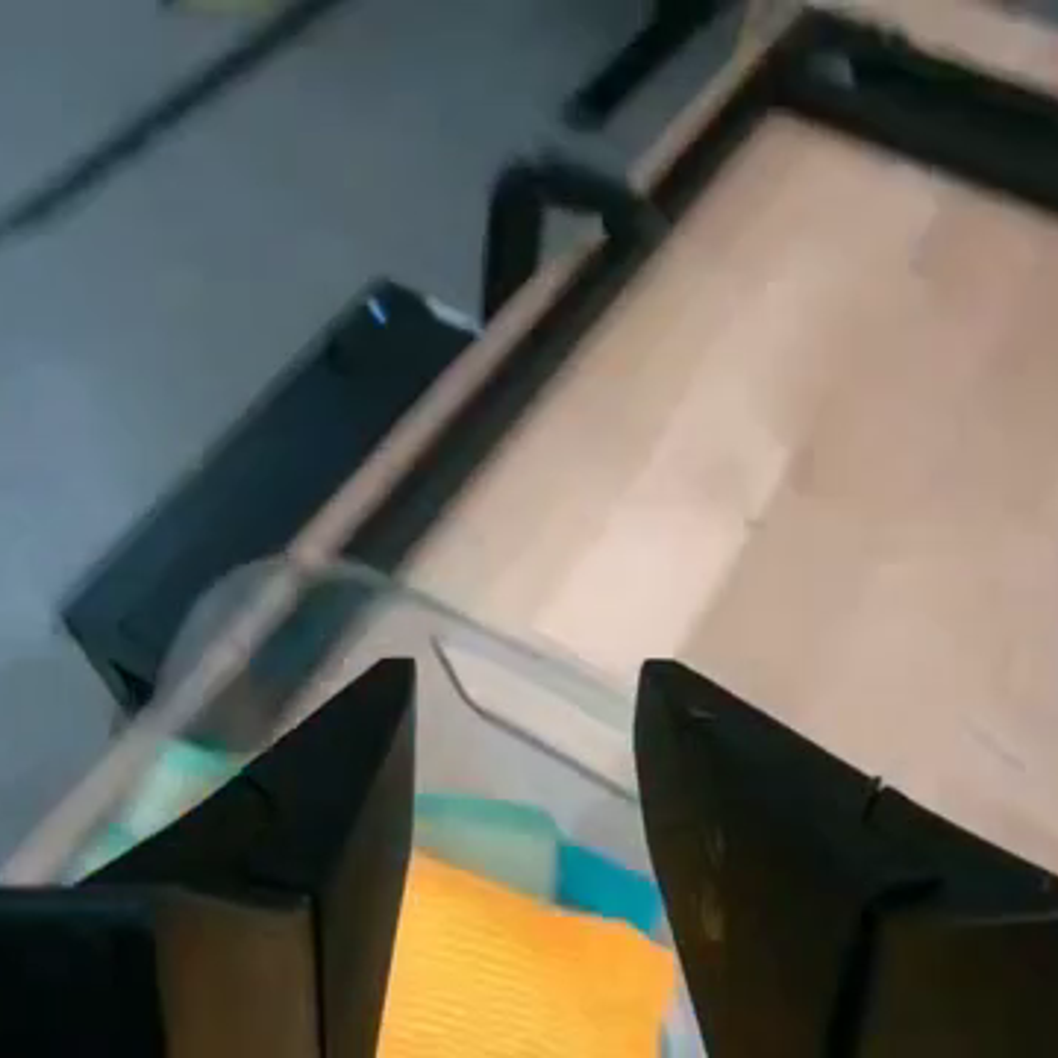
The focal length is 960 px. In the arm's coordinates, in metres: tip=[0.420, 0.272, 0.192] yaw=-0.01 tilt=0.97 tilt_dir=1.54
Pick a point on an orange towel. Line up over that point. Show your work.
Orange towel: at (498, 956)
Going straight down, the gripper lands at: (487, 917)
Offset right in the picture ≈ 0.002 m
Offset up in the picture ≈ -0.007 m
Picture right, in the arm's axes = (cos(yaw), sin(yaw)) = (cos(-0.01), sin(-0.01)) = (1.000, -0.010)
Picture up, in the arm's axes = (-sin(yaw), cos(yaw)) = (0.010, 1.000)
Move = offset right * picture right + offset up * picture up = 0.002 * (1.000, -0.010) + (-0.007) * (0.010, 1.000) = (0.002, -0.007) m
Target = tip + move = (0.420, 0.272) + (0.002, -0.007) = (0.422, 0.265) m
Length of the move = sqrt(0.002^2 + (-0.007)^2) = 0.007 m
Lined up already (within 0.02 m)? 0.007 < 0.02, so yes
